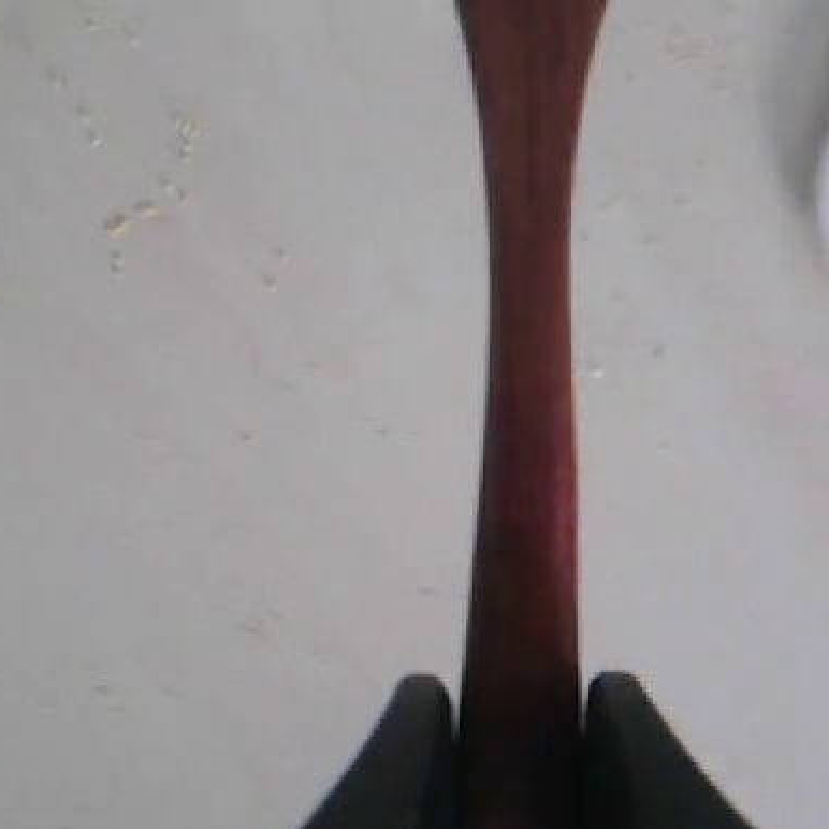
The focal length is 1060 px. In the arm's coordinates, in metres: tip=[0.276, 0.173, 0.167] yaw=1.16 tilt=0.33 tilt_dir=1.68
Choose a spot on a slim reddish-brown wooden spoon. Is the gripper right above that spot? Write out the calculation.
Slim reddish-brown wooden spoon: at (531, 48)
Going straight down, the gripper lands at: (510, 750)
Offset right in the image: about 0.000 m
Offset up in the image: about 0.075 m
Image right, in the arm's axes = (cos(yaw), sin(yaw)) = (cos(1.16), sin(1.16)) = (0.399, 0.917)
Image up, in the arm's axes = (-sin(yaw), cos(yaw)) = (-0.917, 0.399)
Move = offset right * image right + offset up * image up = 0.000 * (0.399, 0.917) + 0.075 * (-0.917, 0.399) = (-0.069, 0.030) m
New position = tip + move = (0.276, 0.173) + (-0.069, 0.030) = (0.207, 0.203) m
Distance to move = sqrt((-0.069)^2 + 0.030^2) = 0.075 m
Lined up (within 0.02 m)? 0.075 >= 0.02, so no
